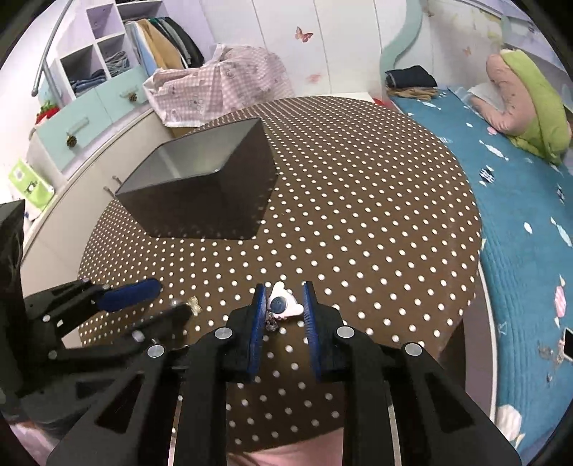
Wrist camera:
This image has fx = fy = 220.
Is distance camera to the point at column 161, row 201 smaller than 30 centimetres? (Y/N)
Y
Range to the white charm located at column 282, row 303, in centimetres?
12.9 centimetres
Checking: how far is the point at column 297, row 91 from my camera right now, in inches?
54.7 inches
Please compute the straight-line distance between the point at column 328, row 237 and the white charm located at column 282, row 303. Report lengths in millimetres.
64 millimetres
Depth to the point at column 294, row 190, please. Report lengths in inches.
8.3 inches
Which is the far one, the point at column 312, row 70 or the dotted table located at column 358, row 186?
the point at column 312, row 70
